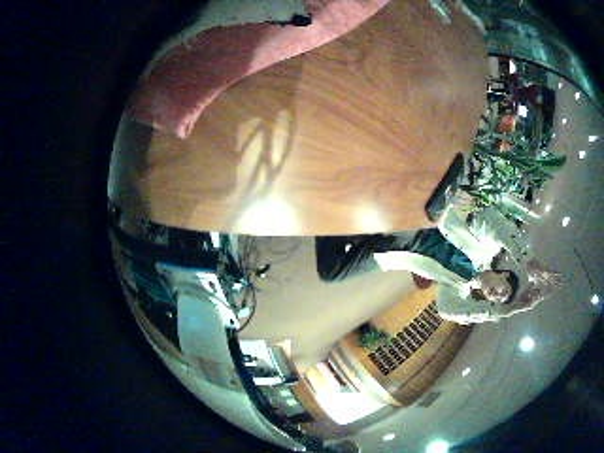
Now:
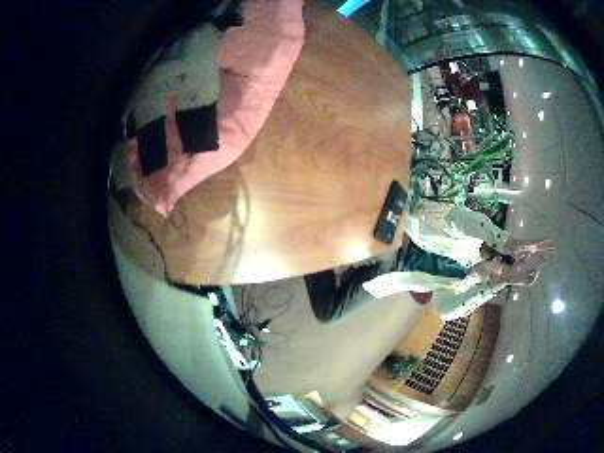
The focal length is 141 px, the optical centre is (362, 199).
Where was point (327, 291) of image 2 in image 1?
[336, 249]
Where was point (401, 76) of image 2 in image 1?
[482, 52]
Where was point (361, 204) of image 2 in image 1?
[425, 166]
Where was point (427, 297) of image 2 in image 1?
[425, 283]
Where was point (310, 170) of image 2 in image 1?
[396, 99]
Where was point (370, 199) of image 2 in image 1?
[435, 164]
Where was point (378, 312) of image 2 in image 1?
[371, 281]
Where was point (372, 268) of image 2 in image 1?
[387, 240]
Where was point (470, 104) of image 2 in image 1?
[522, 110]
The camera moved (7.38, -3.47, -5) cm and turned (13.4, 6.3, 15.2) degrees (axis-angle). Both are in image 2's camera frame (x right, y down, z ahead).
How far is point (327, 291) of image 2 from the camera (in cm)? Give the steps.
In image 1: (336, 249)
Lens distortion: too large to triangulate
Estimated depth ≈ 63.2 cm
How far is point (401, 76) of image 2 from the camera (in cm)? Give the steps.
In image 1: (482, 52)
Lens distortion: too large to triangulate
Estimated depth ≈ 36.6 cm
